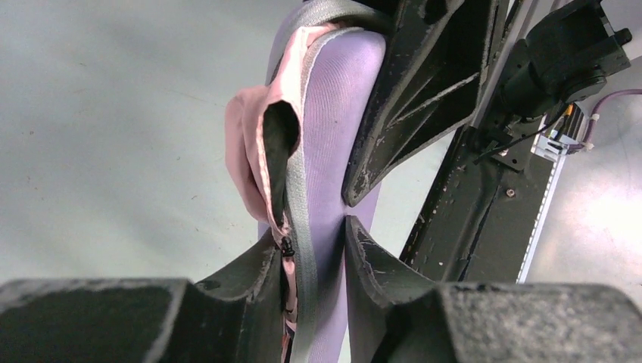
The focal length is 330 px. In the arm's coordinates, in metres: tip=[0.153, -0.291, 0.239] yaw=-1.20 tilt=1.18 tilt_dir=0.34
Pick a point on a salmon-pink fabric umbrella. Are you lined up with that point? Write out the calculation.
Salmon-pink fabric umbrella: at (243, 144)
Where the gripper would land if lowered vertically: (307, 261)
Error right in the picture: about -0.030 m
Error up in the picture: about 0.020 m
Picture right, in the arm's axes = (cos(yaw), sin(yaw)) = (cos(-1.20), sin(-1.20)) = (0.362, -0.932)
Picture up, in the arm's axes = (-sin(yaw), cos(yaw)) = (0.932, 0.362)
Move = error right * picture right + error up * picture up = -0.030 * (0.362, -0.932) + 0.020 * (0.932, 0.362) = (0.008, 0.035) m
Target = tip + move = (0.153, -0.291) + (0.008, 0.035) = (0.161, -0.256) m
Distance to move = sqrt(0.008^2 + 0.035^2) = 0.036 m
Lined up (within 0.02 m)? 0.036 >= 0.02, so no
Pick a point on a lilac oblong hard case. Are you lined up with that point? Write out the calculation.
Lilac oblong hard case: at (333, 113)
Where the gripper would land if lowered vertically: (307, 261)
Error right in the picture: about 0.002 m
Error up in the picture: about 0.030 m
Picture right, in the arm's axes = (cos(yaw), sin(yaw)) = (cos(-1.20), sin(-1.20)) = (0.362, -0.932)
Picture up, in the arm's axes = (-sin(yaw), cos(yaw)) = (0.932, 0.362)
Move = error right * picture right + error up * picture up = 0.002 * (0.362, -0.932) + 0.030 * (0.932, 0.362) = (0.029, 0.009) m
Target = tip + move = (0.153, -0.291) + (0.029, 0.009) = (0.182, -0.282) m
Distance to move = sqrt(0.029^2 + 0.009^2) = 0.030 m
Lined up (within 0.02 m)? 0.030 >= 0.02, so no
